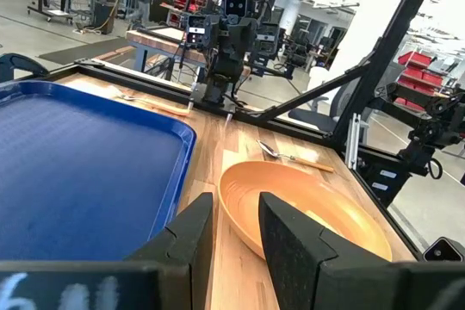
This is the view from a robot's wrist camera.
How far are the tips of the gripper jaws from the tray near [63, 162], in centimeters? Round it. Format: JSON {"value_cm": 36}
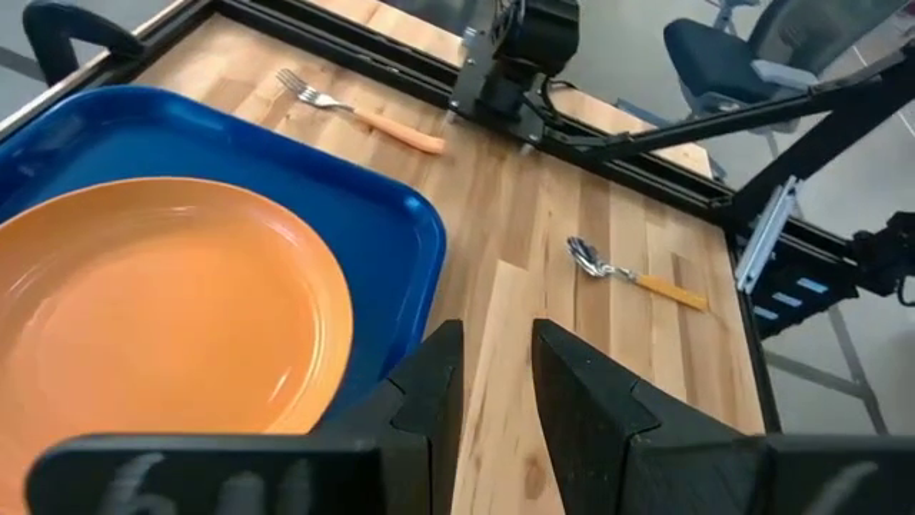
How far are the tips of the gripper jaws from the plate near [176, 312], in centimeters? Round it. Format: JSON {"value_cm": 33}
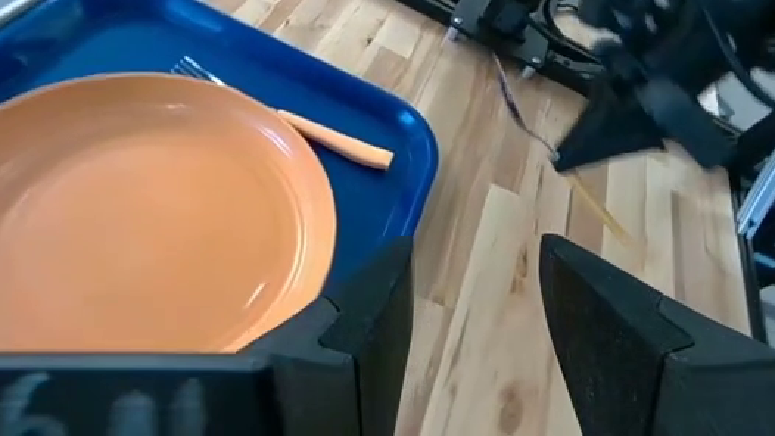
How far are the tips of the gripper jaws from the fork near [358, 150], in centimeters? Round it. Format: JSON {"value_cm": 34}
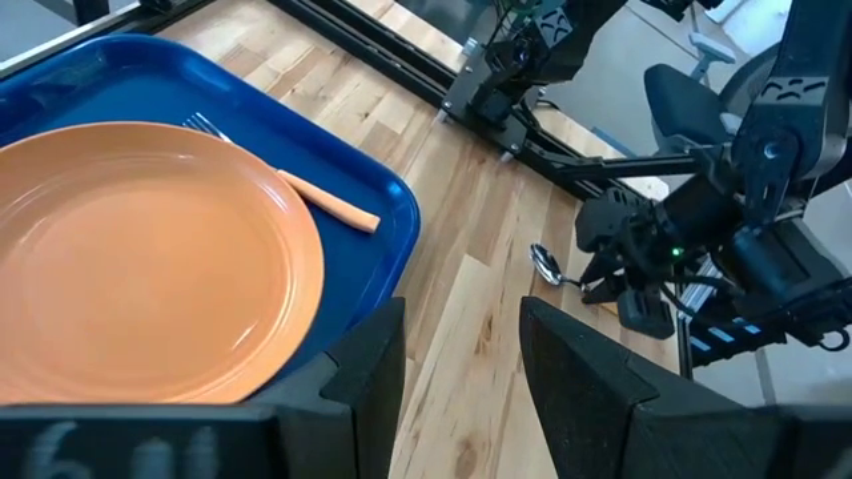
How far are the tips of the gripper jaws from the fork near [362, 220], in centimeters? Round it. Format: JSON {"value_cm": 34}
